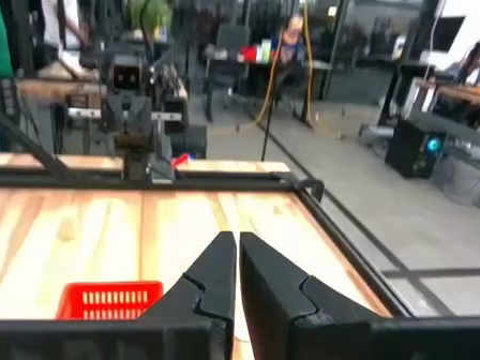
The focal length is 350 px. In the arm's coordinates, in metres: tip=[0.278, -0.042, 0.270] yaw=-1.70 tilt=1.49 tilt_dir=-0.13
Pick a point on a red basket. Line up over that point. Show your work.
Red basket: pixel (92, 300)
Going straight down, the gripper lands: below the image
Error right in the image ≈ -0.139 m
Error up in the image ≈ 0.229 m
Image right, in the arm's axes = (cos(yaw), sin(yaw)) = (cos(-1.70), sin(-1.70)) = (-0.129, -0.992)
Image up, in the arm's axes = (-sin(yaw), cos(yaw)) = (0.992, -0.129)
Move = error right × image right + error up × image up = -0.139 × (-0.129, -0.992) + 0.229 × (0.992, -0.129) = (0.245, 0.108) m
New position = tip + move = (0.278, -0.042) + (0.245, 0.108) = (0.523, 0.066) m
Distance to move = √(0.245² + 0.108²) = 0.268 m
Lined up before moving (within 0.02 m)? 0.268 ≥ 0.02, so no
